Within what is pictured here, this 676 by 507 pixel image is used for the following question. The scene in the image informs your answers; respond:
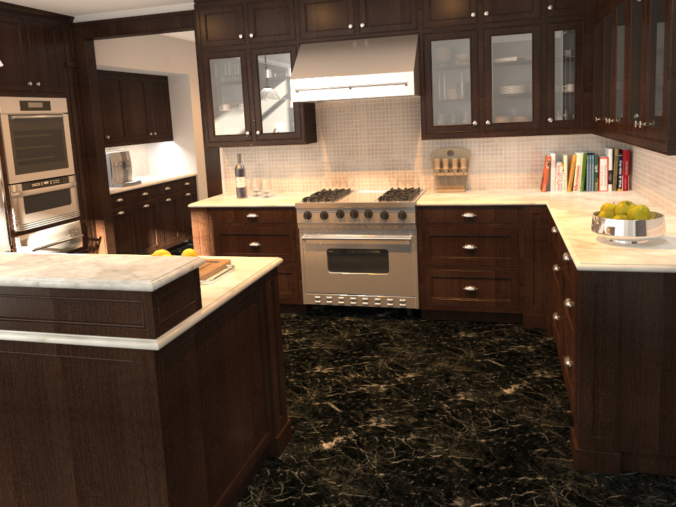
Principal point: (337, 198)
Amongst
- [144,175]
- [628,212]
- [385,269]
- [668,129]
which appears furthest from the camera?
[144,175]

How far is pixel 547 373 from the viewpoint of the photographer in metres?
3.41

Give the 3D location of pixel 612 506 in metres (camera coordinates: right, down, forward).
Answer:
(1.06, 1.20, 2.26)

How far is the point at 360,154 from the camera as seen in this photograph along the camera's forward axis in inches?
193

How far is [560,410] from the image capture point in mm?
2996

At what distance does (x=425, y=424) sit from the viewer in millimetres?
2928

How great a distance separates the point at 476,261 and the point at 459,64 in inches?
57.1

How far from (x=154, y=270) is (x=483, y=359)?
8.07 ft

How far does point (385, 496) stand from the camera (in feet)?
7.85

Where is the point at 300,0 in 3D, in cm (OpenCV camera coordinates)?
(-30, -155, 455)

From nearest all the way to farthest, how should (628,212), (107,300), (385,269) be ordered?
(107,300) < (628,212) < (385,269)

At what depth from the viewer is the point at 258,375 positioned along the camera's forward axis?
2561mm

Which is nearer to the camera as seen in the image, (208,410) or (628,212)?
(208,410)

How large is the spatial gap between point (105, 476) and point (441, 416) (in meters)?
1.69

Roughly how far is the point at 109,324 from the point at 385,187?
3.32m

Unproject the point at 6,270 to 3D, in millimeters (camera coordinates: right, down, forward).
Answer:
(-1114, 244, 1958)

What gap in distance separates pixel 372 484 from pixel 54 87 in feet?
14.5

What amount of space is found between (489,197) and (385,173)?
973mm

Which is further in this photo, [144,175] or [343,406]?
[144,175]

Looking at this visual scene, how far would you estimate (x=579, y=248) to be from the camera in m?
2.62

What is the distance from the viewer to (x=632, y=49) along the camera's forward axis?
2847mm

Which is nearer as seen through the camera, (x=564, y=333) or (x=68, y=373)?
(x=68, y=373)

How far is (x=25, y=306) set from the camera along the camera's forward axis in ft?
6.23
